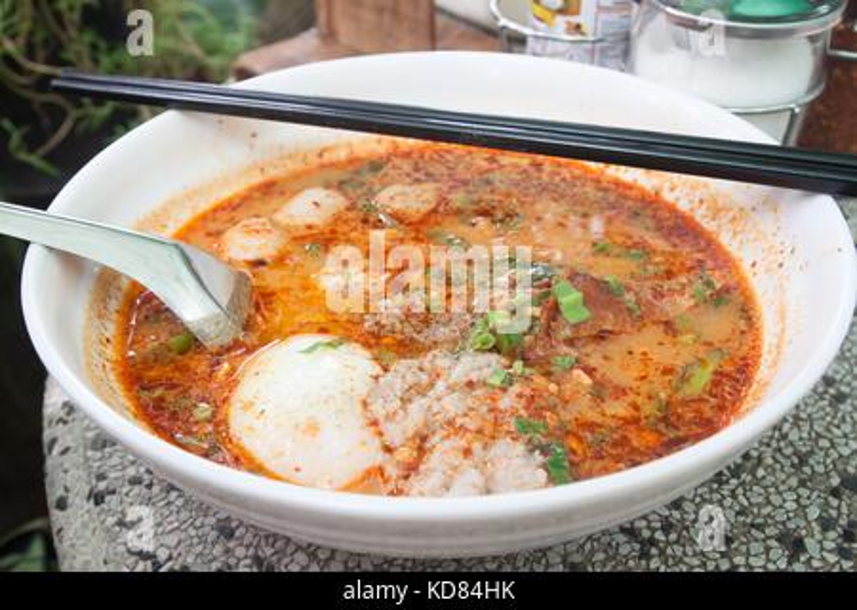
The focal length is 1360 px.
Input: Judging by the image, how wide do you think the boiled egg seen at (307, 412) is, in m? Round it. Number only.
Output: 0.04
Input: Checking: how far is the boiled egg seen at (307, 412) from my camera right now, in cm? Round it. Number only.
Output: 36
